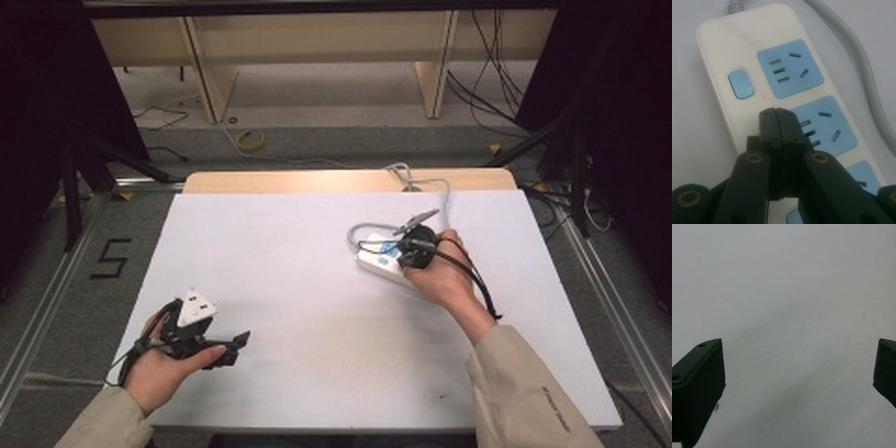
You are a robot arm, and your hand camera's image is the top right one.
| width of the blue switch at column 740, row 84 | 1 centimeter |
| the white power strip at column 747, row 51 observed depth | 13 centimeters |
